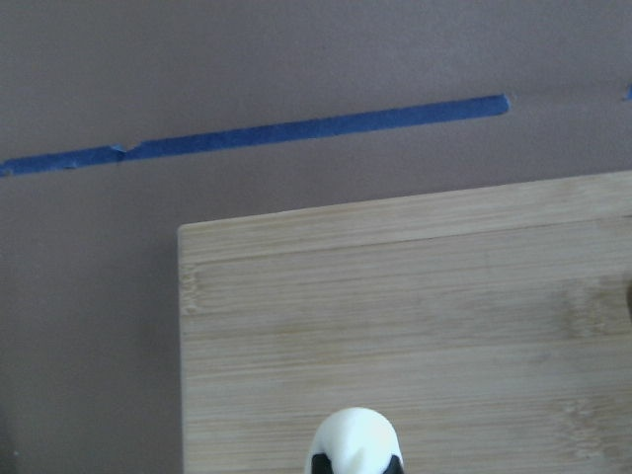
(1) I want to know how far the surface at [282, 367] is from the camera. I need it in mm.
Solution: 196 millimetres
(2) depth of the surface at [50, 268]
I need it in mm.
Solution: 238 millimetres
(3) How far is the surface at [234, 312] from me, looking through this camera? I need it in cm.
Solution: 20.3 centimetres
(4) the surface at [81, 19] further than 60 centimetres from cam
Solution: No
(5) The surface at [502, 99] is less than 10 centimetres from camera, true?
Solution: No
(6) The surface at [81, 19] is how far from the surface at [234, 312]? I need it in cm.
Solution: 19.8 centimetres
